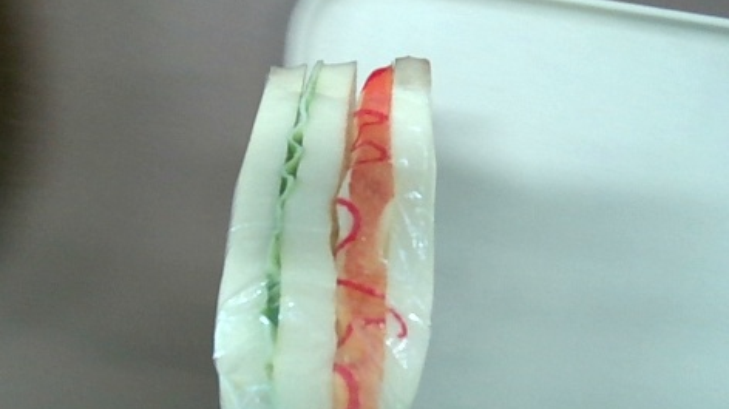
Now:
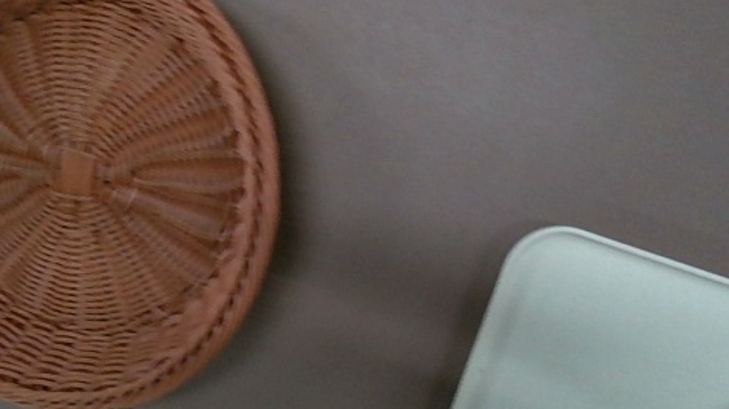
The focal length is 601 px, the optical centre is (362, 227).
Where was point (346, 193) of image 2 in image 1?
out of view
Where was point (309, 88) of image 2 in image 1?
out of view
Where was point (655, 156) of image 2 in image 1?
out of view
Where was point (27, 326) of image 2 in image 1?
out of view
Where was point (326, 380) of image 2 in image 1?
[115, 244]
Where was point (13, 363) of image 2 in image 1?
out of view
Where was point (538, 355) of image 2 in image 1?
hidden
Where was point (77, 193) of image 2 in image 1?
out of view
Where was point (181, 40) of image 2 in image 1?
out of view
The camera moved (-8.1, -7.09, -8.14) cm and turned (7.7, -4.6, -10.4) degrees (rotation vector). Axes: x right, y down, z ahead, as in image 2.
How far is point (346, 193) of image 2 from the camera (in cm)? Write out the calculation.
Same point in image 1: out of view, so can't triangulate
Estimated depth ≈ 37.4 cm
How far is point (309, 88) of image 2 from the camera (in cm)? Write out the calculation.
Same point in image 1: out of view, so can't triangulate
Estimated depth ≈ 37.0 cm
